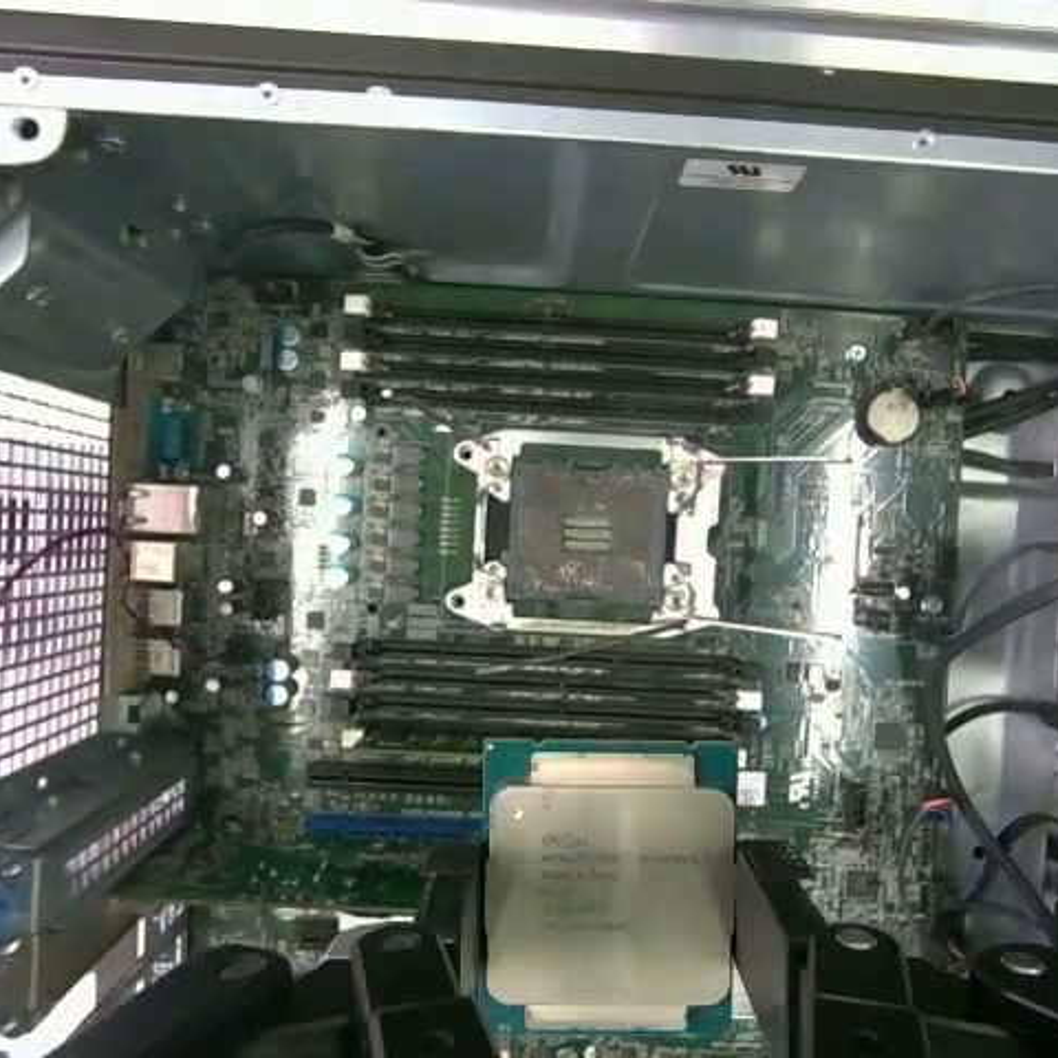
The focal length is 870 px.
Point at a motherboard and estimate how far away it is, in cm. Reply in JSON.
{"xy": [444, 519], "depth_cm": 33.2}
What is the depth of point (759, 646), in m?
0.34
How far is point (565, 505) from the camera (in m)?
0.33
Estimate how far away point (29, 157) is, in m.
0.18
